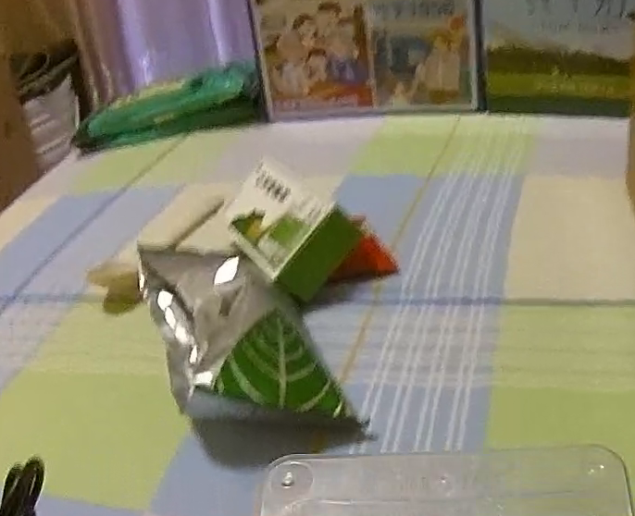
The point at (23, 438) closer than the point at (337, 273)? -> yep
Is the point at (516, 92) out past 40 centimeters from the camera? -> yep
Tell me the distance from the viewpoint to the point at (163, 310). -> 40 centimeters
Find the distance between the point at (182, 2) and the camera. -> 167 centimeters
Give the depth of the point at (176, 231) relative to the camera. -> 54 centimeters
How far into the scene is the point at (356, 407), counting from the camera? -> 33 centimeters
